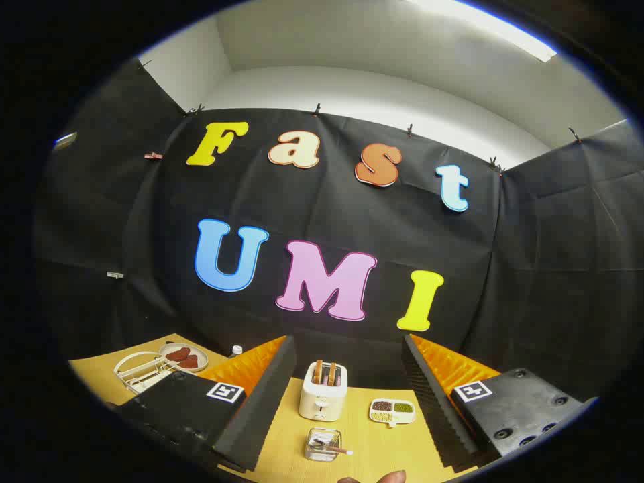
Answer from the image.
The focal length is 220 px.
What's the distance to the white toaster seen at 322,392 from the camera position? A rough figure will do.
It's 43 cm away.
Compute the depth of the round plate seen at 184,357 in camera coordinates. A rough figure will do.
It's 57 cm away.
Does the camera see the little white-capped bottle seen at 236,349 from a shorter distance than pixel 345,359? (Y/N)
Y
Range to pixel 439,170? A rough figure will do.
I'd say 88 cm.
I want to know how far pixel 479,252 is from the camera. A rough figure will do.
Estimated at 84 cm.
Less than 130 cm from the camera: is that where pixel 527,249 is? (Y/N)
Y
